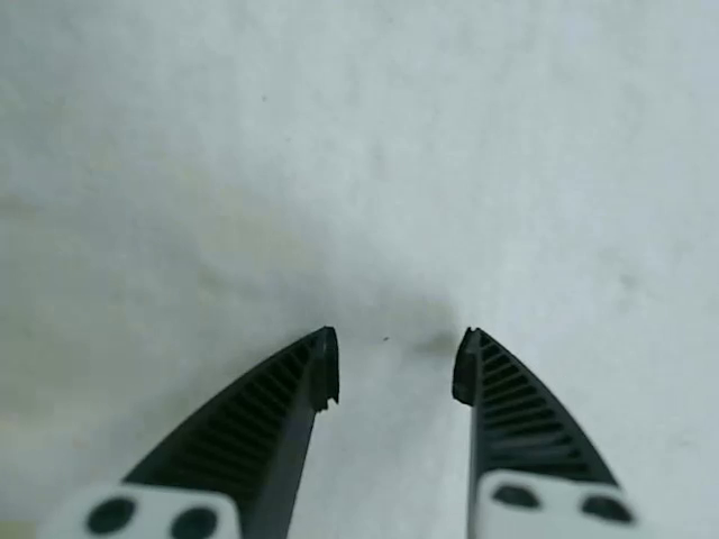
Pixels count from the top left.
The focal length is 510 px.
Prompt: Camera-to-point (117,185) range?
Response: Maybe 0.122 metres.

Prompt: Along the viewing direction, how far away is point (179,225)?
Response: About 0.127 metres from the camera.

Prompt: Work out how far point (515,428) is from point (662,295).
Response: About 0.102 metres, straight-line.

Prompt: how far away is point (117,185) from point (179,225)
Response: It's about 0.017 metres.

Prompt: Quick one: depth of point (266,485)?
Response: 0.085 metres from the camera.

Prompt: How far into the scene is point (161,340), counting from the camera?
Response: Around 0.132 metres.

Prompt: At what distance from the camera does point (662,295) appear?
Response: It's roughly 0.167 metres from the lens.

